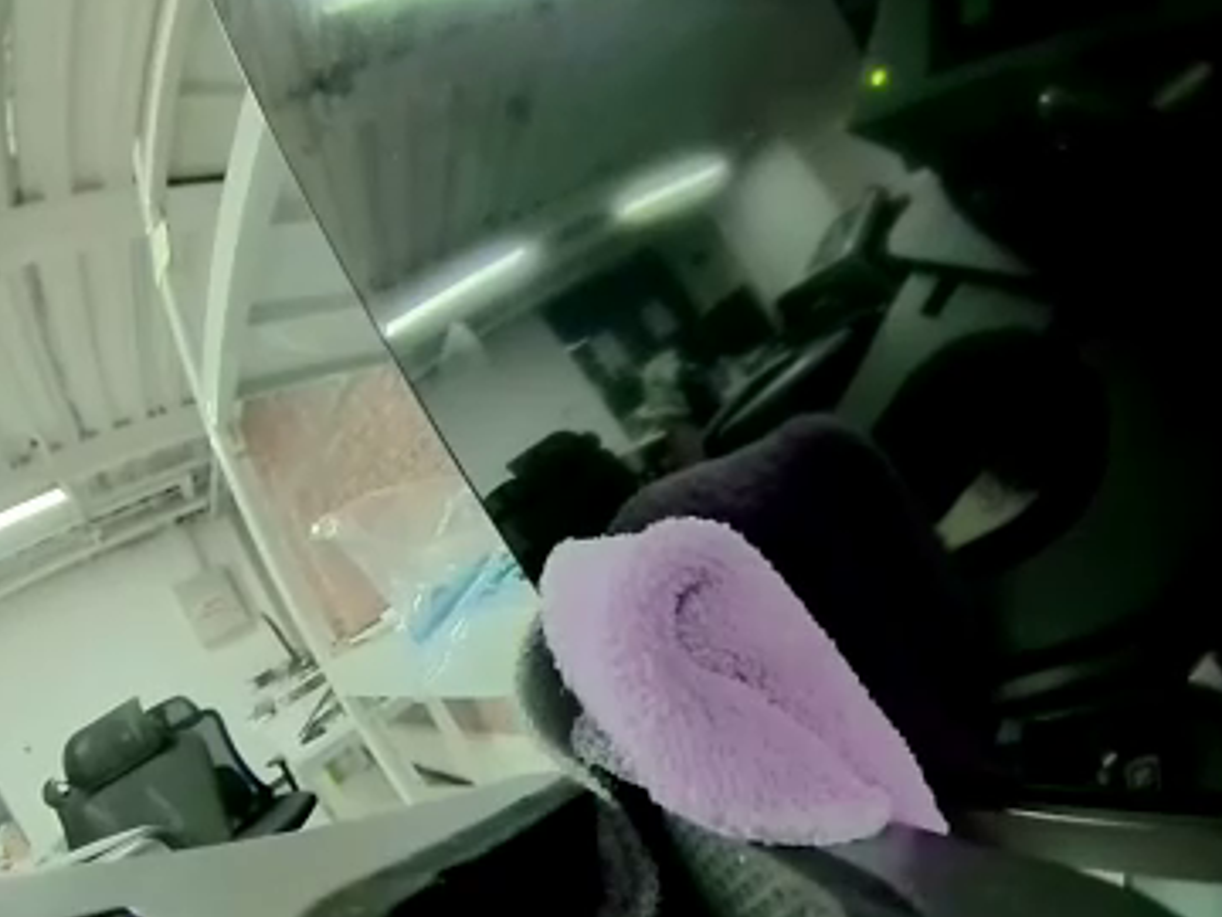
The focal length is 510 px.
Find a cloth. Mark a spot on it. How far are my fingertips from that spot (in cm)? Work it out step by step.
Where the fingertips would meet: pixel (596, 750), depth ~ 10.7 cm
Cloth: pixel (717, 697), depth ~ 8.2 cm
Forward = object depth - fingertip depth = 8.2 - 10.7 = -2.5 cm
Right of the fingertips ~ 2.2 cm
Down from the fingertips ~ -2.2 cm
Distance = sqrt(forward**2 + right**2 + down**2) = sqrt((-2.5)**2 + 2.2**2 + (-2.2)**2) = 4.0 cm
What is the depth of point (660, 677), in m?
0.082
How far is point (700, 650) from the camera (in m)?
0.086
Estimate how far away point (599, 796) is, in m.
0.092
